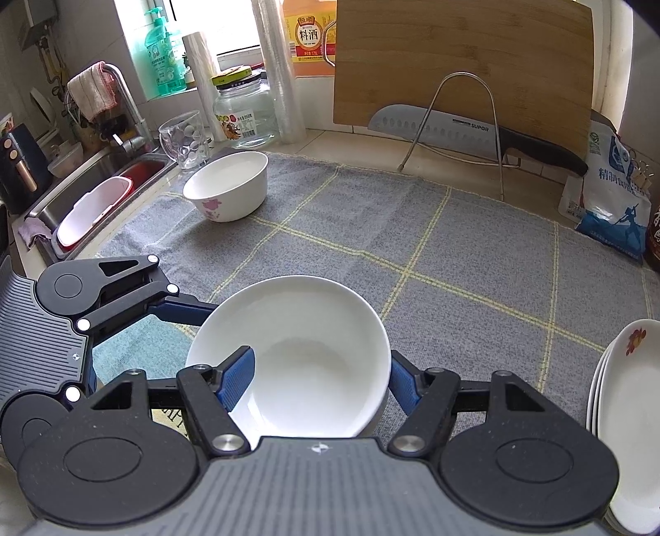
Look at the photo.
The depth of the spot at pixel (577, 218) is 29 centimeters.
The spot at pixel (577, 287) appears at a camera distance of 23 centimeters.
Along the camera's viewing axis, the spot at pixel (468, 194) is 34 centimeters out.
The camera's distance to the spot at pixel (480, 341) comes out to 22 centimeters.
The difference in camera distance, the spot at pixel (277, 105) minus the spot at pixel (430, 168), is 7 centimeters.
